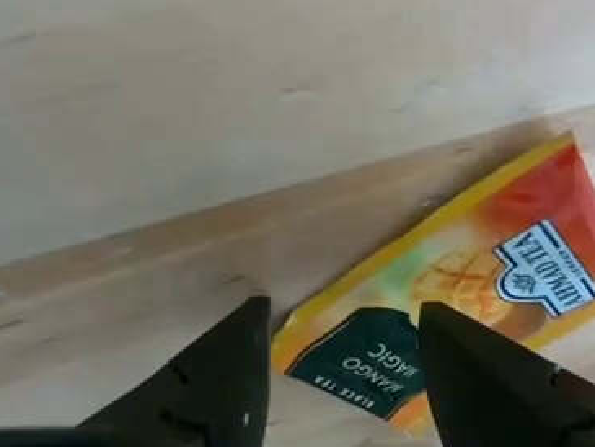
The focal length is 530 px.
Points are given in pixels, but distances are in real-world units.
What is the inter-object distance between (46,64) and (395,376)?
10.4 centimetres

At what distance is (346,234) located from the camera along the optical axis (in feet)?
0.341

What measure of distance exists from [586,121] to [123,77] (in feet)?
0.271

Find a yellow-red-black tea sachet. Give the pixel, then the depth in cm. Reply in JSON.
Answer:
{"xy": [476, 284], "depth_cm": 11.4}

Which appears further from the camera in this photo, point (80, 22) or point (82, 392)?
point (82, 392)

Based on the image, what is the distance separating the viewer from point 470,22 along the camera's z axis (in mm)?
79

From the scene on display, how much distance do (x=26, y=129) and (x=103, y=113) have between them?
0.011m

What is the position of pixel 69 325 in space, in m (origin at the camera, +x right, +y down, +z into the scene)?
(-0.045, 0.020, 0.105)

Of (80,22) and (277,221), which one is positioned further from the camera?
(277,221)

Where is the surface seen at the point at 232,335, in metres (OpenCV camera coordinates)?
(-0.010, 0.018, 0.084)

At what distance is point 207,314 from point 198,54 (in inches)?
2.23

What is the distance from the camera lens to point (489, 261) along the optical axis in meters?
0.110

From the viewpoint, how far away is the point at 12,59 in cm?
6.8

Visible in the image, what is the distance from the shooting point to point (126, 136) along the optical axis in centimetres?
8.0

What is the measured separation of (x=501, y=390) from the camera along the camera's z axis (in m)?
0.072

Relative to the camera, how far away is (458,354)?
3.34 inches

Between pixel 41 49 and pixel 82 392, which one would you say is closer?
pixel 41 49

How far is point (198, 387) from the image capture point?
0.067 metres
